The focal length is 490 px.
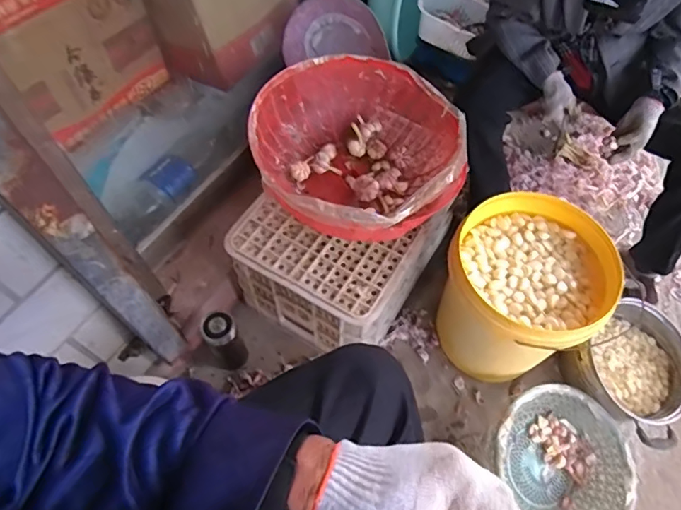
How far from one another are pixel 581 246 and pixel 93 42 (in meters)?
1.272

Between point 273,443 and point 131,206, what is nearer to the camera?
point 273,443

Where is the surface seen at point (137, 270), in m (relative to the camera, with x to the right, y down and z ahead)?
(-0.451, 0.032, 1.160)

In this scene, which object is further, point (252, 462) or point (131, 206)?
point (131, 206)

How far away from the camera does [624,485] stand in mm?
1130

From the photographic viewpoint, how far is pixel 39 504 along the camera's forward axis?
350 millimetres

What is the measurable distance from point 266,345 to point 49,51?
2.798ft

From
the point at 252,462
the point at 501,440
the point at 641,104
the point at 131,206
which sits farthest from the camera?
the point at 131,206

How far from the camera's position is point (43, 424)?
35.5cm

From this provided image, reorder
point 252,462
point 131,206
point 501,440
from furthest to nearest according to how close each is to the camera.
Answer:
point 131,206
point 501,440
point 252,462

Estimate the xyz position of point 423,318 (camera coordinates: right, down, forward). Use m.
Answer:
(0.237, 0.177, 1.377)

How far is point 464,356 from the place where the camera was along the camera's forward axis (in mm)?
1239

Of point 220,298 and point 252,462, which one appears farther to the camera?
point 220,298

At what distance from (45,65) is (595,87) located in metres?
1.383

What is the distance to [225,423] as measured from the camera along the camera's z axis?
362 mm

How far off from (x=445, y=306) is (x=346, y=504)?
93.0cm

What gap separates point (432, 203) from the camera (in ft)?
3.282

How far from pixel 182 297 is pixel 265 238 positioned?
11.99 inches

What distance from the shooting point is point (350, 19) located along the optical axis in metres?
1.342

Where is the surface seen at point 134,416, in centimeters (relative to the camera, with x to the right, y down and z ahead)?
(-14.1, 11.1, 36.2)

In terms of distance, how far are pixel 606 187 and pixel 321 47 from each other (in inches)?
42.15

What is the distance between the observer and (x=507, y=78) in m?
1.282

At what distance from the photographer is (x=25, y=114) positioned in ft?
2.548
